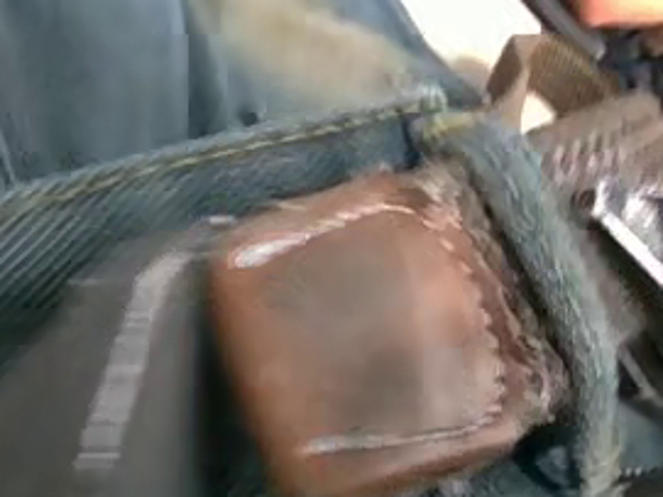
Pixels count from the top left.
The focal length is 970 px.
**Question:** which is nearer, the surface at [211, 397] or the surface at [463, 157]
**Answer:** The surface at [211, 397].

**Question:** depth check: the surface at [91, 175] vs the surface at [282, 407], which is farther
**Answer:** The surface at [91, 175].

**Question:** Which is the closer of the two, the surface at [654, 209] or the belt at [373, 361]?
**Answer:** The belt at [373, 361].

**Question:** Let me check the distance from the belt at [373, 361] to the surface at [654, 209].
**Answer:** 5.4 cm.

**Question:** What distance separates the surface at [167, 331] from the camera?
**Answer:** 8.2 cm.

